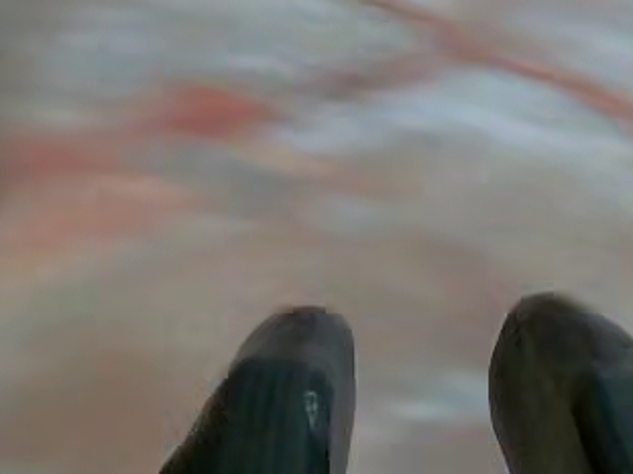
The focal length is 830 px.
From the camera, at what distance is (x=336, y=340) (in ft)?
0.278

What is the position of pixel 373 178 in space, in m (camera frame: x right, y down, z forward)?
(0.022, -0.022, 0.317)

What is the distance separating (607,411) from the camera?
67mm

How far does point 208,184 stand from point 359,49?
0.353 feet

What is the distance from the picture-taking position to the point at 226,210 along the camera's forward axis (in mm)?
313

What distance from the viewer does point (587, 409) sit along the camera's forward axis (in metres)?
0.068

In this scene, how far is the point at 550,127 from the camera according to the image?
329 millimetres

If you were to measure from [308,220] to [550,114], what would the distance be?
112 mm

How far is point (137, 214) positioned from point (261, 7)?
0.156 metres

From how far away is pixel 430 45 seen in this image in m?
0.383

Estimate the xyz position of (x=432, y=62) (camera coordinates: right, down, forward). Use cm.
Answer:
(5.2, -7.8, 37.2)

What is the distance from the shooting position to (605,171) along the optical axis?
307 millimetres

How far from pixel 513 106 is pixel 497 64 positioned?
0.108 feet

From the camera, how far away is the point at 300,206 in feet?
1.018

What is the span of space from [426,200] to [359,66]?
0.319 ft

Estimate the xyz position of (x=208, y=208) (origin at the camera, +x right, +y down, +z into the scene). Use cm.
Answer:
(-4.0, -1.0, 31.6)

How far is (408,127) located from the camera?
0.338m
